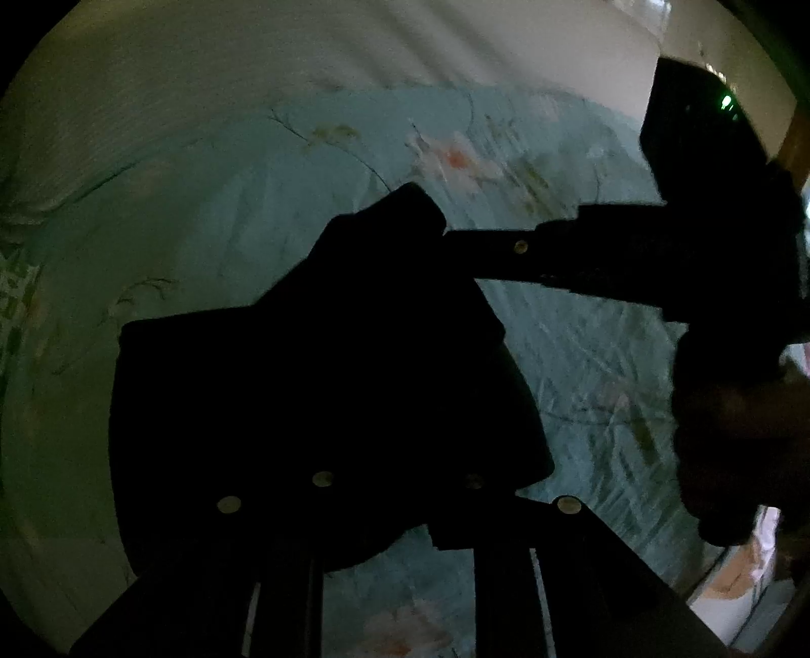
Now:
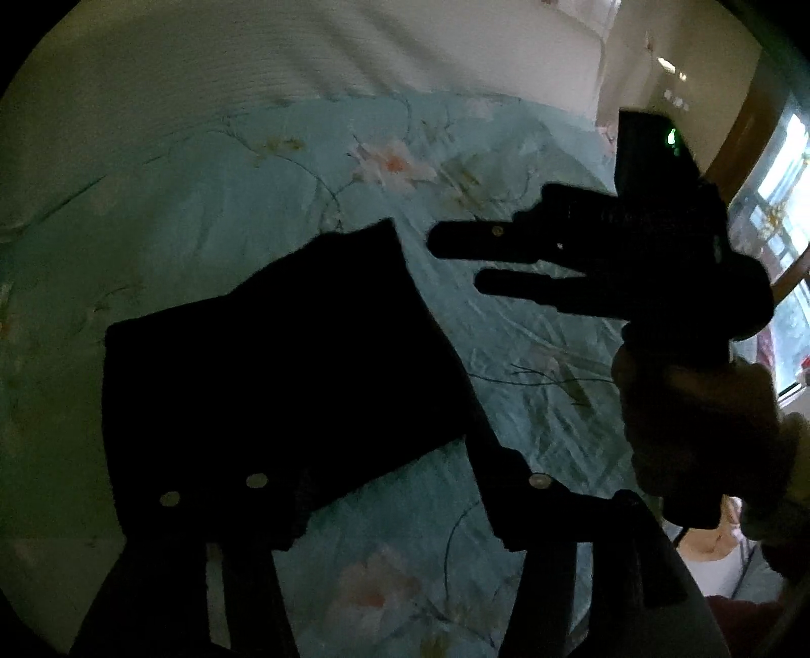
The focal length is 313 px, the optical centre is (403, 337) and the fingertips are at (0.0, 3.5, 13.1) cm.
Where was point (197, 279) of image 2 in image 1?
[233, 277]
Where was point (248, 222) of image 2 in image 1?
[294, 216]
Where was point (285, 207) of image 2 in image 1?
[334, 200]
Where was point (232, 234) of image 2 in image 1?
[275, 228]
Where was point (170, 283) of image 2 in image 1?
[204, 279]
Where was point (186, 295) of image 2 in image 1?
[220, 293]
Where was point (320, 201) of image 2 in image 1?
[374, 195]
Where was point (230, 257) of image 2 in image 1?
[271, 253]
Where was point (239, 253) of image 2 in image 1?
[281, 249]
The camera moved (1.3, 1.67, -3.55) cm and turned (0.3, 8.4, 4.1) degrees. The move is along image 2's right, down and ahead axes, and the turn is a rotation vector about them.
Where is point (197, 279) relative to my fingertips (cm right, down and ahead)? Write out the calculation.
Match in image 1: (233, 277)
Lens distortion: too large to triangulate
Depth ≈ 24.2 cm
Right of the camera ≈ -19.2 cm
Down from the camera ≈ -5.4 cm
Offset = (right, down, depth) - fingertips = (-19.2, -5.4, 24.2) - (0.0, 3.5, 13.1) = (-19.2, -8.9, 11.1) cm
Would closing now pinch that exact spot? no
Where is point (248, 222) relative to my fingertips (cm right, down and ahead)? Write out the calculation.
Match in image 1: (294, 216)
Lens distortion: too large to triangulate
Depth ≈ 26.0 cm
Right of the camera ≈ -14.9 cm
Down from the camera ≈ -11.0 cm
Offset = (right, down, depth) - fingertips = (-14.9, -11.0, 26.0) - (0.0, 3.5, 13.1) = (-14.9, -14.5, 12.9) cm
Would closing now pinch that exact spot? no
